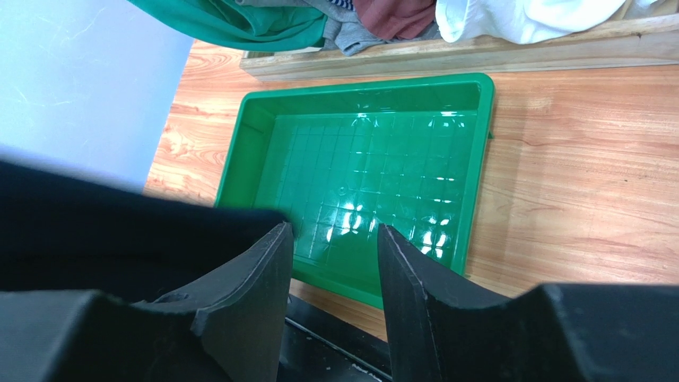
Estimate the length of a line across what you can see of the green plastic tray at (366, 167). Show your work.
Real size ≈ 24.6 cm
Opposite edges: (330, 291), (367, 83)
Size in the image = √((367 - 330)² + (291 - 83)²) = 211 px
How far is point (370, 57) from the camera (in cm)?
43.0
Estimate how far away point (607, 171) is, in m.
0.310
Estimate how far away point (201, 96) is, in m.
0.728
